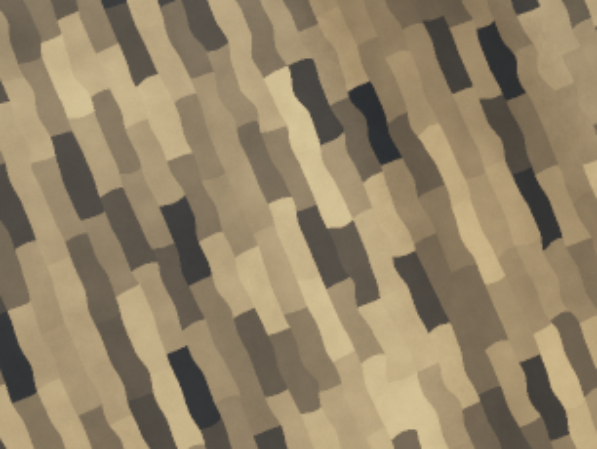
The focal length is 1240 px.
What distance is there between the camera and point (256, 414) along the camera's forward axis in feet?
2.429

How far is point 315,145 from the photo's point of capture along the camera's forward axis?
757mm

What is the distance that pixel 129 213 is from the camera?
0.733 m

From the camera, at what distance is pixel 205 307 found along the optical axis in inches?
29.08
